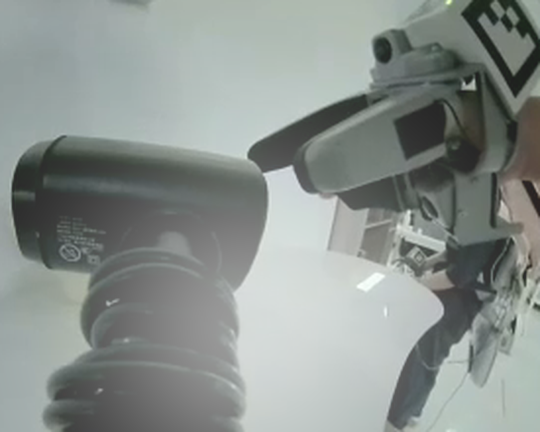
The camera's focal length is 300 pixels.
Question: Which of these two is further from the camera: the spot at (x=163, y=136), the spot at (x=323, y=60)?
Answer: The spot at (x=323, y=60).

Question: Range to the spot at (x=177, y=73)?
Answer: 62.3cm.

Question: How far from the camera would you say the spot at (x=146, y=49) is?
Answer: 55.0cm.

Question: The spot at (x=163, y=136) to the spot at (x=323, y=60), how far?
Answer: 77.1cm.

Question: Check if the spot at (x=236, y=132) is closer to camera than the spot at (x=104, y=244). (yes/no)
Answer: No.

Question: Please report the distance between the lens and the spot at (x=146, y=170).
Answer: 12.0cm.

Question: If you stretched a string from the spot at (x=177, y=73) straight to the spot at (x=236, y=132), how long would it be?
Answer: 23.3cm.

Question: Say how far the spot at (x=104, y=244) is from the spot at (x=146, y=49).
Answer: 58.1cm.

